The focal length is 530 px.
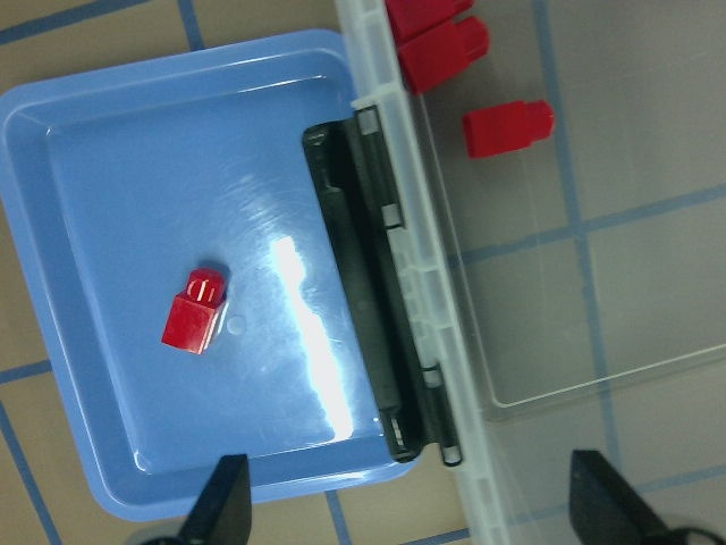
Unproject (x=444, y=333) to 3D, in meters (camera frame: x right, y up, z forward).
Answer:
(0.036, -0.027, 0.240)

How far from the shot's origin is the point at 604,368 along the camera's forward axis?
42.6 centimetres

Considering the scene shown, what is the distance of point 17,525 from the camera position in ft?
1.455

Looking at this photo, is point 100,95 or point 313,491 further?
point 313,491

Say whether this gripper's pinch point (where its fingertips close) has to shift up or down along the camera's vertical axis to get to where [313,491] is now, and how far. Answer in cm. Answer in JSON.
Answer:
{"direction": "down", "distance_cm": 11.5}

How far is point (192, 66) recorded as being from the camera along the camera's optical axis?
35.7 cm

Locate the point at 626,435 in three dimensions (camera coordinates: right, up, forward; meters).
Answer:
(0.218, -0.134, 0.439)

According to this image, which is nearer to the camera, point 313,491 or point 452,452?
point 452,452

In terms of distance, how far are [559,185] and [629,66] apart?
96 millimetres

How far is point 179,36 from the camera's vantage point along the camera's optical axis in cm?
36.8

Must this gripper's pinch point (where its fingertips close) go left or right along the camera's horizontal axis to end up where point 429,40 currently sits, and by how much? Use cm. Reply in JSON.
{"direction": "right", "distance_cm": 2.8}

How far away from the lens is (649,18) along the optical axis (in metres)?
0.372

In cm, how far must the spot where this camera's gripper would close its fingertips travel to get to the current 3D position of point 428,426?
11.2

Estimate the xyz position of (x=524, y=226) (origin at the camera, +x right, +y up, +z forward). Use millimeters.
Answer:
(121, 37, 400)

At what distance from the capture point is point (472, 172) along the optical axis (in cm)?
39.0

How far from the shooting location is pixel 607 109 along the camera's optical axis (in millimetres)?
384

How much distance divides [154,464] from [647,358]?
412 mm

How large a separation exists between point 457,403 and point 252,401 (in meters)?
0.226

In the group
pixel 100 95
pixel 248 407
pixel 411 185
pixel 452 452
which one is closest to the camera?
pixel 411 185

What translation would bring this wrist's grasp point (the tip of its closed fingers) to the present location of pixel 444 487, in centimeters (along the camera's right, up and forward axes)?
(5.4, -12.3, 28.6)

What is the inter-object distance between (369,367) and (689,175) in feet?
0.986

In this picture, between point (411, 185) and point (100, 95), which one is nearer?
point (411, 185)

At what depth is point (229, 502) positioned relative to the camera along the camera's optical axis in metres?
0.124

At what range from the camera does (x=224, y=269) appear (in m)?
0.403

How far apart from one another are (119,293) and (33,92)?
5.92 inches

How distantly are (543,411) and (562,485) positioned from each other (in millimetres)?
72

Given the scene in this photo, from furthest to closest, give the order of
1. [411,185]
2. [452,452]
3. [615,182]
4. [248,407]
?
[248,407]
[615,182]
[452,452]
[411,185]
